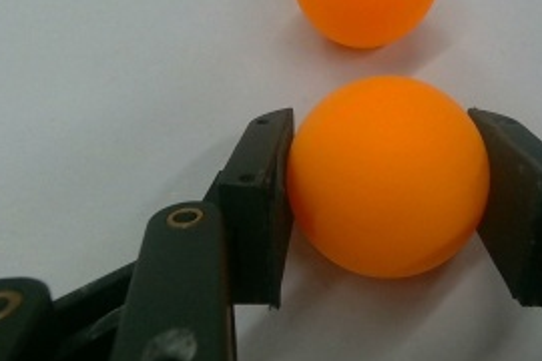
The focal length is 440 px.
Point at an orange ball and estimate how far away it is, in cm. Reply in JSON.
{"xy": [386, 157], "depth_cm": 7.5}
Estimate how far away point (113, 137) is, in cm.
11.6
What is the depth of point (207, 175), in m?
0.111
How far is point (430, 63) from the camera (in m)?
0.128
